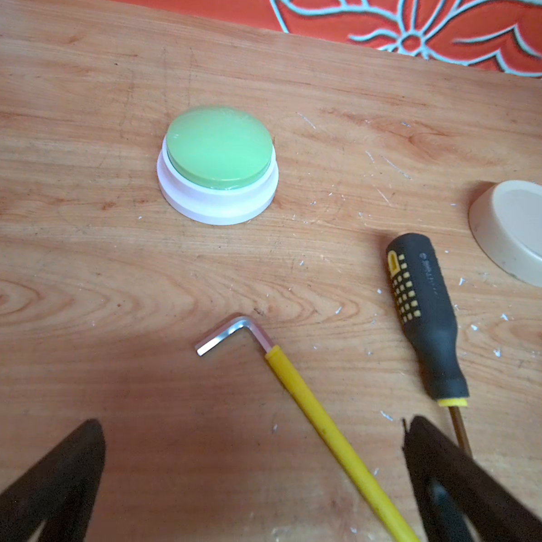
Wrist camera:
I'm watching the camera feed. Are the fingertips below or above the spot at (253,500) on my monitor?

Above.

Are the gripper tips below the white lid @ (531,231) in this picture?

Yes.

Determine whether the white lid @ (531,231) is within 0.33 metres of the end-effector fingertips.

Yes.

